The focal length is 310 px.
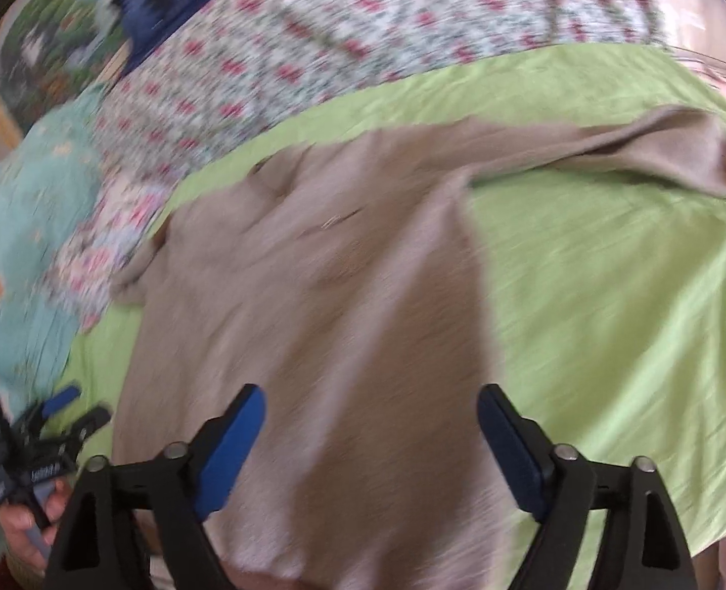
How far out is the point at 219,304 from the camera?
0.330 metres

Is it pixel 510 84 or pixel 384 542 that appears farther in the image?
pixel 510 84

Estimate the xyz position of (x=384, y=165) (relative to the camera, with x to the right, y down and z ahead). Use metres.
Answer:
(0.025, -0.156, 0.354)

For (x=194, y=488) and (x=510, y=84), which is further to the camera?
(x=510, y=84)

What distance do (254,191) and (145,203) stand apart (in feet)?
1.355

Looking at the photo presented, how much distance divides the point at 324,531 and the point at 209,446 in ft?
0.469

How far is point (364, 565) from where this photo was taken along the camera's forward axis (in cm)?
12.8

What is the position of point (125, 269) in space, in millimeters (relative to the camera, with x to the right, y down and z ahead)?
(-492, -58, 511)

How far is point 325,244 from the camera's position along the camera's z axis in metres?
0.314

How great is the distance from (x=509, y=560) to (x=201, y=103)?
789mm

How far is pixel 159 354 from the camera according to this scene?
0.328 metres

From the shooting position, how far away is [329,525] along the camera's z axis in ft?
0.528

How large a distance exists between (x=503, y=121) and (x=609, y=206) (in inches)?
7.68

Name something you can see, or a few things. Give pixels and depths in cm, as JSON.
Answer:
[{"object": "sweater", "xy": [323, 335], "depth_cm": 24.7}]

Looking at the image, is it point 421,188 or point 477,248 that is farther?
point 421,188

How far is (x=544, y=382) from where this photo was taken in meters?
0.144

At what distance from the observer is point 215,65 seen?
0.445 m

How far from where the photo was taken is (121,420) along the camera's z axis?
11.21 inches
